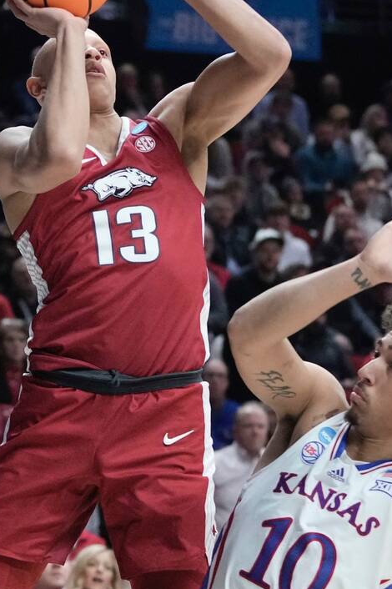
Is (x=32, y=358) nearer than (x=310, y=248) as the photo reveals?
Yes

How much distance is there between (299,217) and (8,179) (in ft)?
31.4

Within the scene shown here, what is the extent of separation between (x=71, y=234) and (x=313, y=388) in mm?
872

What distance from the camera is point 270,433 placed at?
10.0 metres

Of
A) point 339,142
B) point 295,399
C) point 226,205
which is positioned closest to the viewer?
point 295,399

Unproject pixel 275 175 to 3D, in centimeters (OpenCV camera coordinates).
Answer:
(78, -116, 1461)

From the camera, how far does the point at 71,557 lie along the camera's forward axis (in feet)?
28.6

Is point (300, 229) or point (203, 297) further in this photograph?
point (300, 229)

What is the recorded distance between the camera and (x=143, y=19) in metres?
15.8

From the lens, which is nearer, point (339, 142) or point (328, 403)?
point (328, 403)

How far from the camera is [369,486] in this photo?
3893 mm

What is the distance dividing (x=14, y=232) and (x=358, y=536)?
1.52m

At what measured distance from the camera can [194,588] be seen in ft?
14.6

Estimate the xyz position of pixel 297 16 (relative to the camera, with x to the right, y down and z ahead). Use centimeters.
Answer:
(111, -305, 1650)

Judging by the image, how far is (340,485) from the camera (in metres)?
3.91

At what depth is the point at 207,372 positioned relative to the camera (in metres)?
10.0

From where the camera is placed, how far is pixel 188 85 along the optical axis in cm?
483

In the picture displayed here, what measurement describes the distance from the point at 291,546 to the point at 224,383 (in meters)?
6.37

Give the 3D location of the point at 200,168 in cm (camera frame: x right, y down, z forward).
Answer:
(2, -41, 483)

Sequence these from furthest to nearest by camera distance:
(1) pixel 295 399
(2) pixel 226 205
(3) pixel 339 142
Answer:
(3) pixel 339 142 > (2) pixel 226 205 > (1) pixel 295 399

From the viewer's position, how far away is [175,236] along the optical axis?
179 inches

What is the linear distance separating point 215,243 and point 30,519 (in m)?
7.86

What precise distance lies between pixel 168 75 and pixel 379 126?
2768 mm
